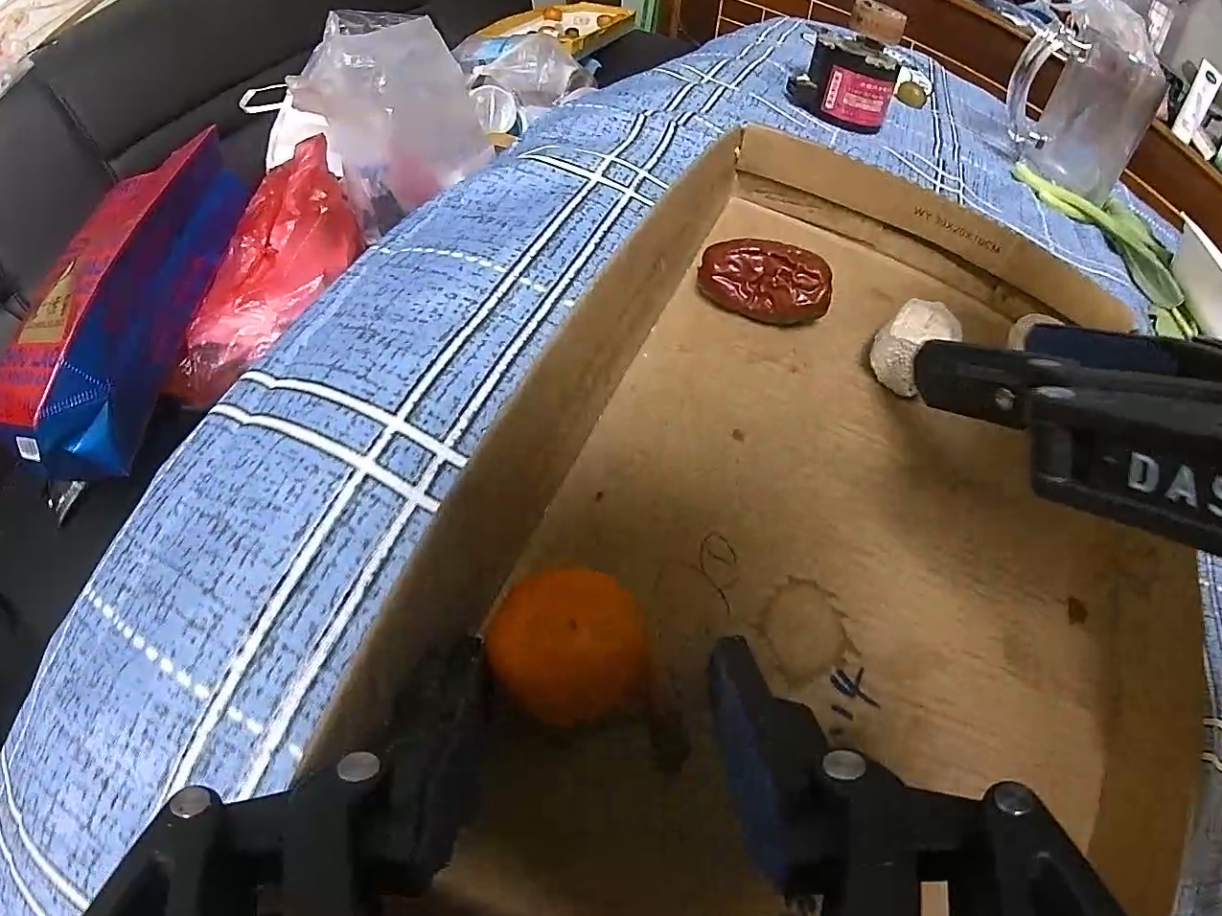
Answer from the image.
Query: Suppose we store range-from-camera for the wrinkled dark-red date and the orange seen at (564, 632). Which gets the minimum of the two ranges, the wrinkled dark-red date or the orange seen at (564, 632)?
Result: the orange
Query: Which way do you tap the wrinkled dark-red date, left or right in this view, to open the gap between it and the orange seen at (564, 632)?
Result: right
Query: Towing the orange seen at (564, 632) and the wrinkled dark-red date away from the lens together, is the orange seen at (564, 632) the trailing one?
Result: yes
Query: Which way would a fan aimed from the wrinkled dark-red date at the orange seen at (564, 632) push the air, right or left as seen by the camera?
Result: left
